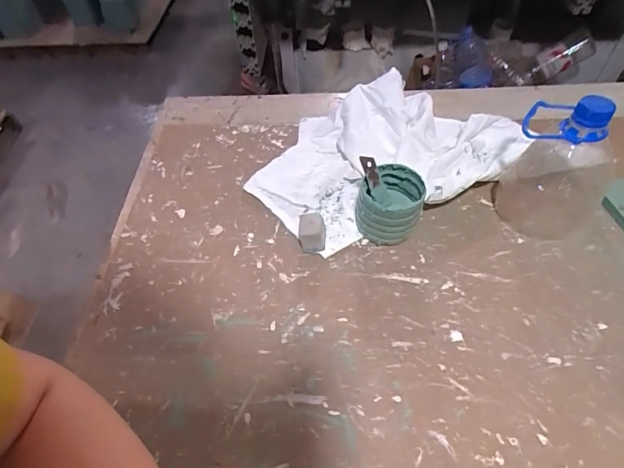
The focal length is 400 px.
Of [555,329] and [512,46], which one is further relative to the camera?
[512,46]

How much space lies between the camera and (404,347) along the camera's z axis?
371mm

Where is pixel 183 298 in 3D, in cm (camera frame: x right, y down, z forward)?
(-13.3, 6.7, 41.6)

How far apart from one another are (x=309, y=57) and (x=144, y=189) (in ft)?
4.380

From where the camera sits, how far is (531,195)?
1.521 feet

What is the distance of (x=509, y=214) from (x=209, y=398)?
37.4 cm

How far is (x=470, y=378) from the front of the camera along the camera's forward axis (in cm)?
34.9

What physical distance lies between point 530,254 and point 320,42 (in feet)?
4.515

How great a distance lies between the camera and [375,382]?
0.353m

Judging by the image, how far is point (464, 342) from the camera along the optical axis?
14.57 inches

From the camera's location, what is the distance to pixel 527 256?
1.384 feet

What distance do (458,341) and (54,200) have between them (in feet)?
7.358

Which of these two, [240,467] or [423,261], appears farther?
[423,261]

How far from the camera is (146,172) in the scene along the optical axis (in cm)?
55.4

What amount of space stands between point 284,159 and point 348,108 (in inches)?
4.17

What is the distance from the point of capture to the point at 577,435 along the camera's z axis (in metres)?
0.317

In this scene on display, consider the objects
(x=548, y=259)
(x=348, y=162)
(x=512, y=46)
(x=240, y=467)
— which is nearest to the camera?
(x=240, y=467)

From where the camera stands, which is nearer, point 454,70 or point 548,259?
point 548,259

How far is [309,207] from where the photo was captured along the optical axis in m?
0.472

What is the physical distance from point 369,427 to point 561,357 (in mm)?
183

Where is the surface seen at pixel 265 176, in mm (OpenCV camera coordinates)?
(-59, -74, 511)

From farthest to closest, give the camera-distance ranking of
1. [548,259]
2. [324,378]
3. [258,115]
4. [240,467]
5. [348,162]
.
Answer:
[258,115] > [348,162] > [548,259] > [324,378] > [240,467]

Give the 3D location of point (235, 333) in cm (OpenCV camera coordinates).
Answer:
(-7.4, 9.6, 38.9)
